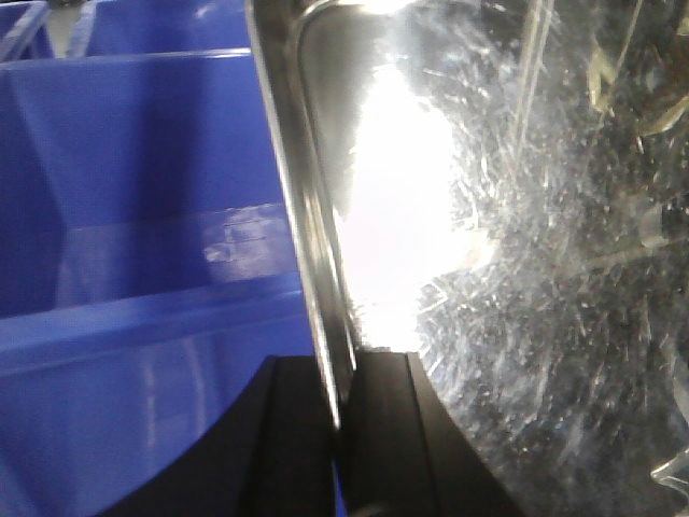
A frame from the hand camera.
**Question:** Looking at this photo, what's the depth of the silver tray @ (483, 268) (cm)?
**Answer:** 17.4 centimetres

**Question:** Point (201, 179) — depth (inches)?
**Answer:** 22.0 inches

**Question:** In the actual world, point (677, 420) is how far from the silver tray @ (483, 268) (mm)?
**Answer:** 91 millimetres

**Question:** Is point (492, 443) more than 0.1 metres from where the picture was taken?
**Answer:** yes

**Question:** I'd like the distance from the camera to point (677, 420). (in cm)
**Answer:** 18.7 centimetres

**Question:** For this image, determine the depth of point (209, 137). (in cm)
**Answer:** 53.3 centimetres

